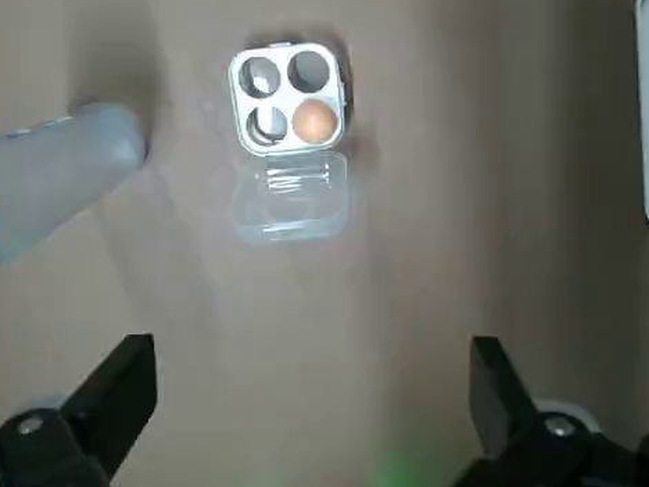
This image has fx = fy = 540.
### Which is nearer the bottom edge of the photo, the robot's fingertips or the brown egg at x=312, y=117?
the robot's fingertips

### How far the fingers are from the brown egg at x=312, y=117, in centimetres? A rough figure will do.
35 cm

